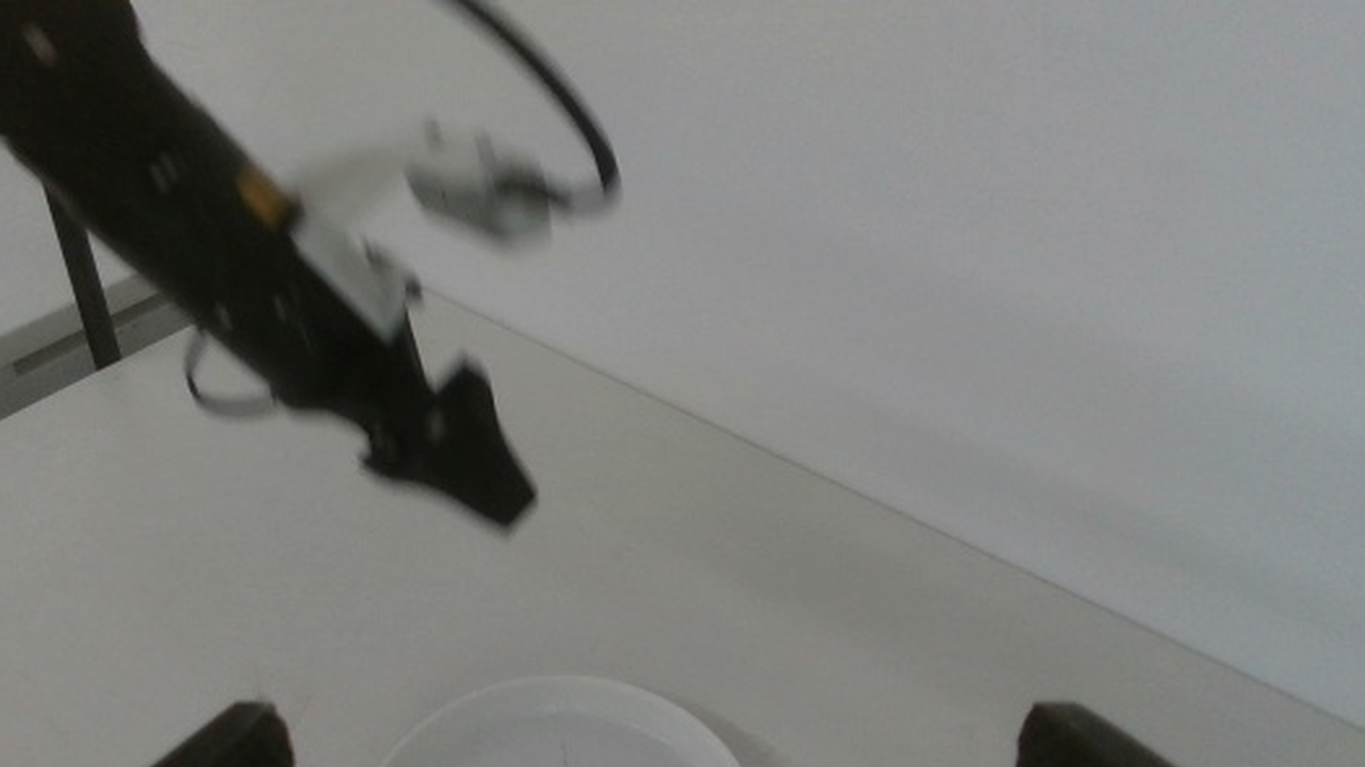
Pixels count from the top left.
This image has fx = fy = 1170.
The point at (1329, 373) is 18 centimeters above the tabletop.
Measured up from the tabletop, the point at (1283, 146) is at 27 centimeters.
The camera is 50 centimeters above the tabletop.
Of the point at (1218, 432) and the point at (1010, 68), the point at (1218, 432) is lower.
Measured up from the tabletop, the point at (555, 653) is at 0 centimeters.
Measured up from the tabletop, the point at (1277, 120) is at 28 centimeters.
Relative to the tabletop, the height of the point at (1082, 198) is 22 centimeters.
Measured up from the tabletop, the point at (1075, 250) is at 20 centimeters.
